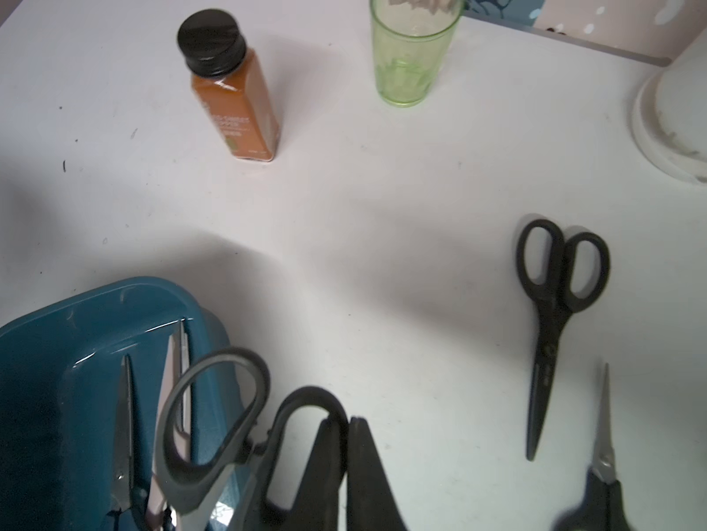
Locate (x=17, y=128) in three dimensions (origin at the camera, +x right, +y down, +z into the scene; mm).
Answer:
(-344, -131, 283)

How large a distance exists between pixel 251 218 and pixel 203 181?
0.061m

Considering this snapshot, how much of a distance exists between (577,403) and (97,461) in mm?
363

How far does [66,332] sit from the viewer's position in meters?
0.209

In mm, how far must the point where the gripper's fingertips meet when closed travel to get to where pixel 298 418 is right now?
146

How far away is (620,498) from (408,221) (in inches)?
9.19

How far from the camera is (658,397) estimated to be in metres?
0.236

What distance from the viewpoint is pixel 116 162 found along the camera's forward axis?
27.5 centimetres

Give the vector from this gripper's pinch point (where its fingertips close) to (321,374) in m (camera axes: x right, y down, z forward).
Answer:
(-0.021, 0.029, 0.137)

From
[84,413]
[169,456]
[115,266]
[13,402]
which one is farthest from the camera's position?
[115,266]

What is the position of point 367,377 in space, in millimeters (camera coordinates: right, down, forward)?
(10, 81, 233)

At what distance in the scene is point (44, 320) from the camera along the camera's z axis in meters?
0.190

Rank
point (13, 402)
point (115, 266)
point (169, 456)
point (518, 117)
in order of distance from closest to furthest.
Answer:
point (169, 456) → point (13, 402) → point (115, 266) → point (518, 117)

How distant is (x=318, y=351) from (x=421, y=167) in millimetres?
179

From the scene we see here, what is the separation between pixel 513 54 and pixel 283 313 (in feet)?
1.094

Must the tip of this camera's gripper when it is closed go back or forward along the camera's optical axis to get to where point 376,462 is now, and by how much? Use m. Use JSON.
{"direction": "back", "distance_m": 0.020}

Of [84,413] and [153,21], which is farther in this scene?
[153,21]

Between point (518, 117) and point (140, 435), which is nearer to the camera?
point (140, 435)

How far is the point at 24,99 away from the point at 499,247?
0.494 meters

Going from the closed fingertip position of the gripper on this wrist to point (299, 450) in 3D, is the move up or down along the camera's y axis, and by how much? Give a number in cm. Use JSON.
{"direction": "down", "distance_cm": 7.7}

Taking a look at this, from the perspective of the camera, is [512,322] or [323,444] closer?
[323,444]

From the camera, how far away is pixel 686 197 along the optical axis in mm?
279

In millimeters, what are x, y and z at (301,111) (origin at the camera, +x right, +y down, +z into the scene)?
(-53, -142, 292)

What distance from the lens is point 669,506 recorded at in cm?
21.8

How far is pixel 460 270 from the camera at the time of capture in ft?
0.841

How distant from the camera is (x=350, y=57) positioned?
0.310 meters

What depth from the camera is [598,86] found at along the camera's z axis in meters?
0.307
